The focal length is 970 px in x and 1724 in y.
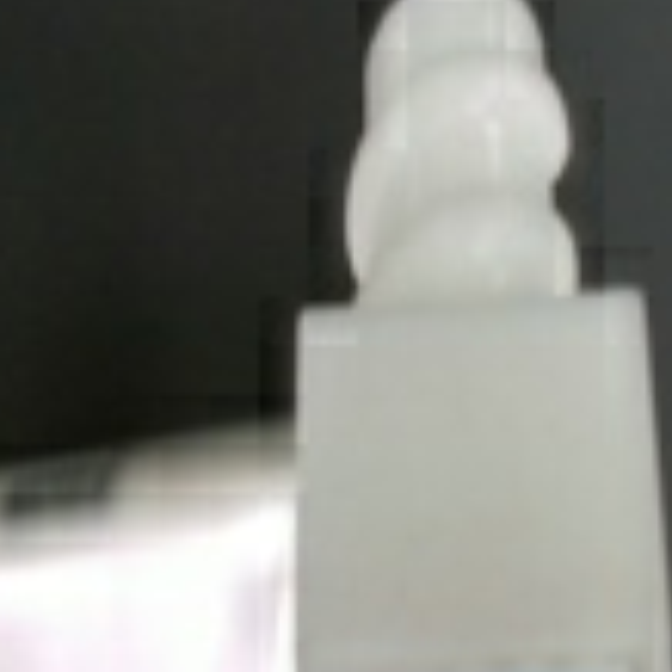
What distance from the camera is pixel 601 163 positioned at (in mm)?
206

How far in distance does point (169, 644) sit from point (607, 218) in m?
0.108

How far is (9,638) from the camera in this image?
0.212 meters

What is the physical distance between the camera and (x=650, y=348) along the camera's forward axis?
208 millimetres

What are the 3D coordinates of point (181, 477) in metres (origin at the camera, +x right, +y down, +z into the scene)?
(-0.033, 0.017, 0.209)

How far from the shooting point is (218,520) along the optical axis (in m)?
0.210

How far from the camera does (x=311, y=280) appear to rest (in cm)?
20.7

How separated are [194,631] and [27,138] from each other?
2.62 inches

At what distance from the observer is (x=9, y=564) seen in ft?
0.691

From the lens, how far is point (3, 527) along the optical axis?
0.687ft

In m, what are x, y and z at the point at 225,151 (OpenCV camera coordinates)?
(-0.023, -0.021, 0.205)

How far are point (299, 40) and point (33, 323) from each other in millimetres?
63

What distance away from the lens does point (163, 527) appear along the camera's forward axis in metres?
0.210

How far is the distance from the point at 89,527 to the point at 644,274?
12.3 cm

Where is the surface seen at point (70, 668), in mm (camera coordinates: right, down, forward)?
(-57, 40, 212)

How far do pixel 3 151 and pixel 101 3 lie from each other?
0.086 ft

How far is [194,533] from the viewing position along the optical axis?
21.0cm

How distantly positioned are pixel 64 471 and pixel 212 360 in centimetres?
3.3
